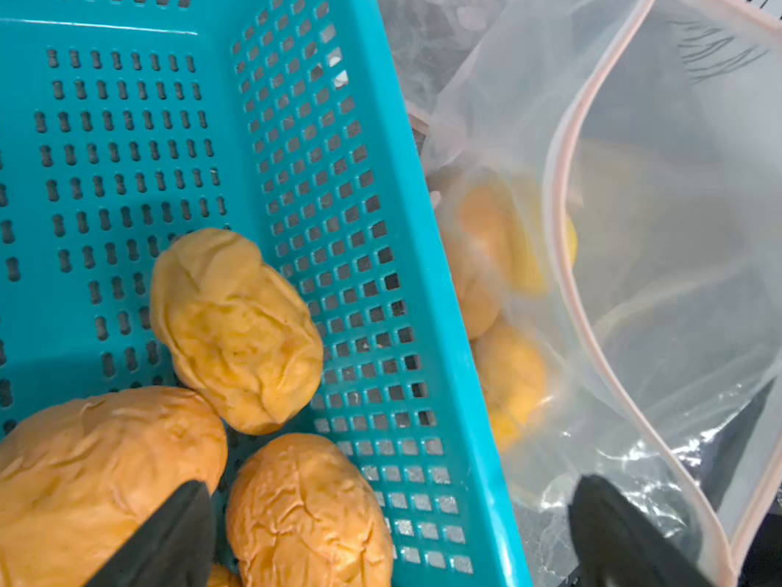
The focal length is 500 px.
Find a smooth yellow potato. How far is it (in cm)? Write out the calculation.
Position in the image: (229, 316)
Edges: (165, 252), (301, 408)
Apparent span = √((301 - 165)² + (408 - 252)²) = 207 px
True span ≈ 8.6 cm
Distance = focal length × true span / apparent span = 500 × 8.6 / 207 = 20.8 cm
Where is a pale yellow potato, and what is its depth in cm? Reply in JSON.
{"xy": [48, 500], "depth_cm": 15.5}
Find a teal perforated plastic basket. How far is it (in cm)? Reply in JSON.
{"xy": [38, 49], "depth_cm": 22.8}
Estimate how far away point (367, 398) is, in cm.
22.3
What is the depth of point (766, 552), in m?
0.389
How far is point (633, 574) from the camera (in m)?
0.072
